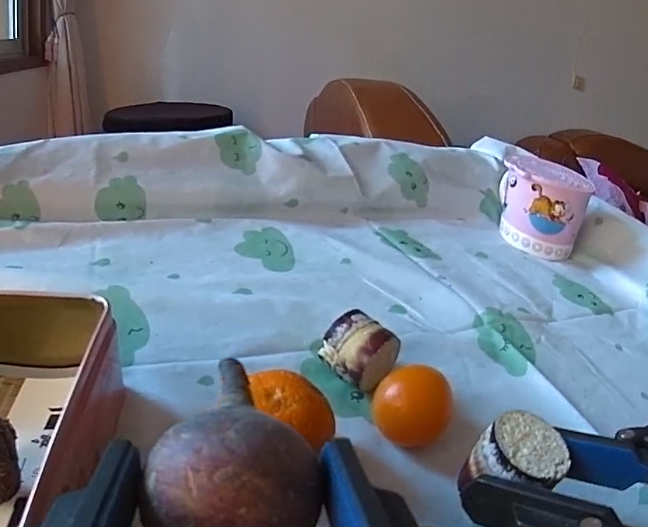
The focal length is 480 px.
What's the range from the camera to the tin box seen at (89, 359)?
a) 10 cm
b) 15 cm

b

How far is the surface at (578, 264) beyond the brown round fruit seen at (232, 491) as seen from the camera?
a) 76 cm
b) 37 cm

b

Measure the surface at (443, 388) to the tin box seen at (89, 359), straight line.
a) 8 cm
b) 5 cm
c) 15 cm
d) 3 cm

c

